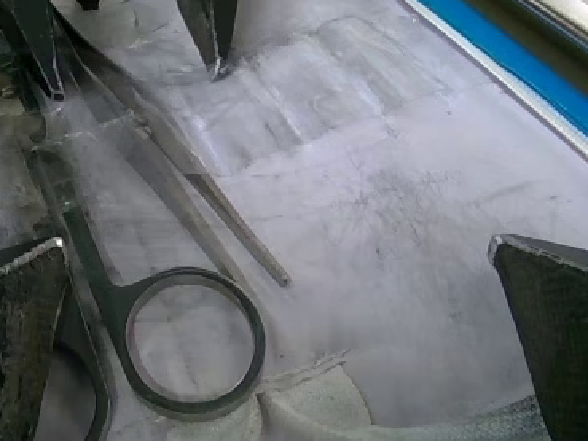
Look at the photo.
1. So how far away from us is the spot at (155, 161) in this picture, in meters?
0.129
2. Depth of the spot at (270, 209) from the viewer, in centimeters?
12.4
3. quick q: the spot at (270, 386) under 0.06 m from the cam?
No.
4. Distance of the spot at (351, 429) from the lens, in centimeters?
9.4
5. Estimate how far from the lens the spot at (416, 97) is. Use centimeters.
14.5
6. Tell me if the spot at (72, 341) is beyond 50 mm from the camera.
Yes.
